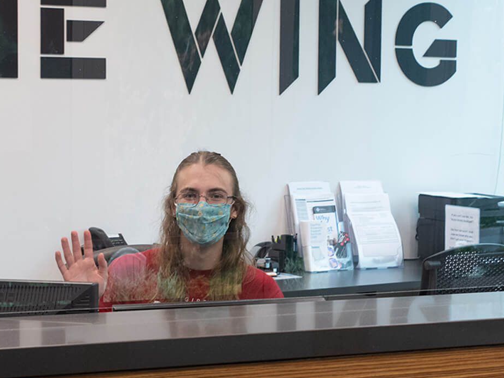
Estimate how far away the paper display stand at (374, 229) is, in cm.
334.8
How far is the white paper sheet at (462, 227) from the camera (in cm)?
336.5
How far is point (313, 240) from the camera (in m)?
3.257
